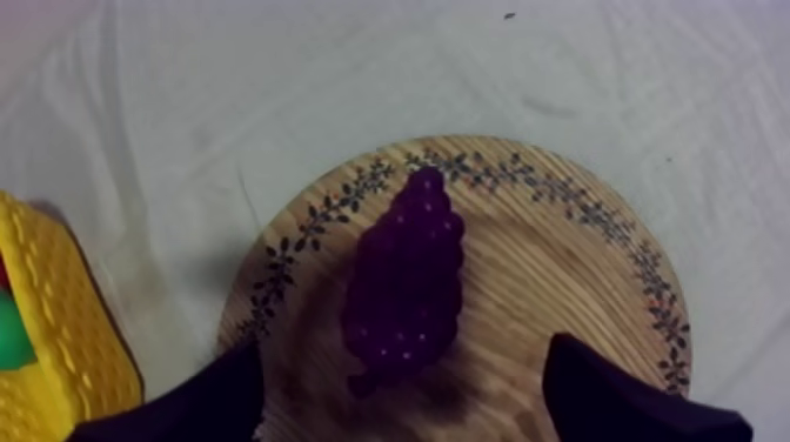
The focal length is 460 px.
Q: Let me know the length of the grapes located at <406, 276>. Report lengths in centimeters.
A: Roughly 15.0 centimeters at its longest.
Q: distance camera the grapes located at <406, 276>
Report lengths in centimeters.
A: 29.0 centimeters.
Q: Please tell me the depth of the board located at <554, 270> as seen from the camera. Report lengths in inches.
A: Approximately 11.0 inches.
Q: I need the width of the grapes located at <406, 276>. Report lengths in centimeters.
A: Around 7.3 centimeters across.
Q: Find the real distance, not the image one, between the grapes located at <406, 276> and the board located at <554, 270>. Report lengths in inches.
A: Best guess: 3.8 inches.
